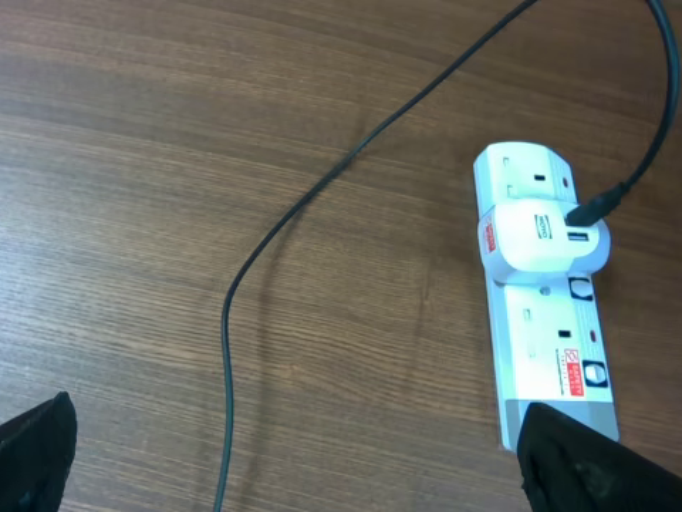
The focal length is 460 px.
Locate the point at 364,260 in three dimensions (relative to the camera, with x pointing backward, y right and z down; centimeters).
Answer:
(-31.5, 1.5, 0.3)

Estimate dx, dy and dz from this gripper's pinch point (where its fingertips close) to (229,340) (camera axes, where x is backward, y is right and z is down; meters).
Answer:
(-0.189, -0.061, 0.018)

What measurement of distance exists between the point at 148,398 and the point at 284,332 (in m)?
0.091

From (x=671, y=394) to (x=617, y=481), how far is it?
0.306 meters

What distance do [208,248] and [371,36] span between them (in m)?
0.222

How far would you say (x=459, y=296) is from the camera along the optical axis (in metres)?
0.317

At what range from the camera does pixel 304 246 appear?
1.021ft

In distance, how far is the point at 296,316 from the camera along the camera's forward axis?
0.968 feet

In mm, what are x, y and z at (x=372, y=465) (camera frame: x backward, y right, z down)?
(-274, 18, 123)

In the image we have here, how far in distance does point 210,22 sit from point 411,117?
0.178m

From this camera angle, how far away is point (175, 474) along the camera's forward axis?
255 mm

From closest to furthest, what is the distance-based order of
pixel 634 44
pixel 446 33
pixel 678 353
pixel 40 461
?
pixel 40 461 < pixel 678 353 < pixel 446 33 < pixel 634 44

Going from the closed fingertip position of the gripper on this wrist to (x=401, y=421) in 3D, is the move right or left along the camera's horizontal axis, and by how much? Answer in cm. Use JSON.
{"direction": "right", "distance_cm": 4.5}

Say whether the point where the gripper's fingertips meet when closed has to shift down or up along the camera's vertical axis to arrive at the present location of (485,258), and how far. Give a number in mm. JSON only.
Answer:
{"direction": "up", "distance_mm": 33}

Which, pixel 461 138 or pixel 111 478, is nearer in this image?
pixel 111 478

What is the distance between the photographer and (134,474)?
251 mm

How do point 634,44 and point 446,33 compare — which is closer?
point 446,33

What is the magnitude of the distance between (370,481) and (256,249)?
0.155 m

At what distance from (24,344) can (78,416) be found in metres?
0.056

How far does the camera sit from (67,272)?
281 mm

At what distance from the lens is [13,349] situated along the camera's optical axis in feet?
0.857

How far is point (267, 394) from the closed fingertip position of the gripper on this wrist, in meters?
0.192

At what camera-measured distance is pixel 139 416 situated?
261mm

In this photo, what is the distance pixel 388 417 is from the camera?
28.4 centimetres

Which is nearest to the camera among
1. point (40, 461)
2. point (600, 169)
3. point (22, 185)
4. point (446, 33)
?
point (40, 461)

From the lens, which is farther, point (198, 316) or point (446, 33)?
point (446, 33)

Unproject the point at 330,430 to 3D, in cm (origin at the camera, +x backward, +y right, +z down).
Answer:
(-27.6, -0.7, 10.4)
